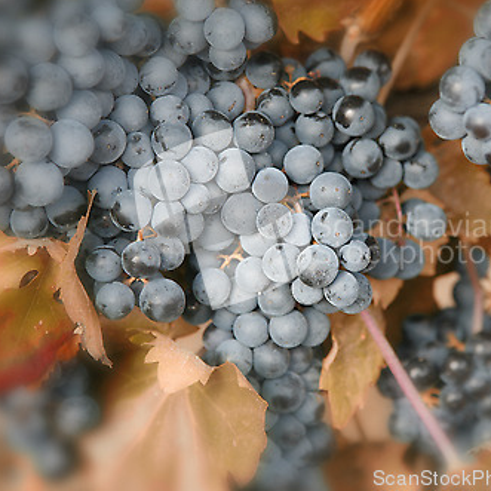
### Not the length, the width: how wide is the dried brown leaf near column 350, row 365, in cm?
about 2.1 cm

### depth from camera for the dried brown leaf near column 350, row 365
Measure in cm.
about 36.2 cm

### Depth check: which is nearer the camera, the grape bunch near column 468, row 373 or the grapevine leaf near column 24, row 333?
the grapevine leaf

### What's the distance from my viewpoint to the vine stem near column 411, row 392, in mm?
about 372 mm

